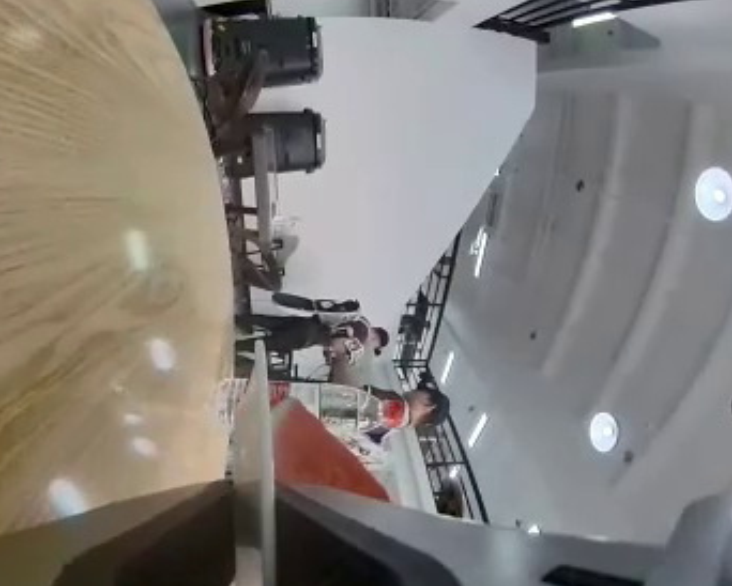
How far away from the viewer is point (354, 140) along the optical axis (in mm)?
3172

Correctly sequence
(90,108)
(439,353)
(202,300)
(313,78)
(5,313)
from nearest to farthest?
(5,313) < (90,108) < (202,300) < (313,78) < (439,353)

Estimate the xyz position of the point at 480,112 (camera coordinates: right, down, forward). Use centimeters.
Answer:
(130.6, -190.1, 341.2)

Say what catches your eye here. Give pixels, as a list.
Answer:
- wedge [319, 448]

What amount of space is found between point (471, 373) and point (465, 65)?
503.8 cm

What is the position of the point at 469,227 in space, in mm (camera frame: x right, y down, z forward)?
(1859, -1149, 5994)

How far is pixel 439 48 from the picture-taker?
119.30 inches

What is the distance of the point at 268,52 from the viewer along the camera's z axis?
2.29m

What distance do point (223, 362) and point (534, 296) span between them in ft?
20.07

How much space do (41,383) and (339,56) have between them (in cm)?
353.6

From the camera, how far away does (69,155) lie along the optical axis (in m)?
0.09

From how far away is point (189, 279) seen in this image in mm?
235

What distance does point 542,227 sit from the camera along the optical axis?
5.53 meters

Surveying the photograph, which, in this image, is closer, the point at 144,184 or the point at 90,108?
the point at 90,108

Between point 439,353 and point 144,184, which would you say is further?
point 439,353

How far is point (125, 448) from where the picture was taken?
0.13m

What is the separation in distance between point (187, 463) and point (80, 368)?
6.78 inches

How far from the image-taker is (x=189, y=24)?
1.87 meters
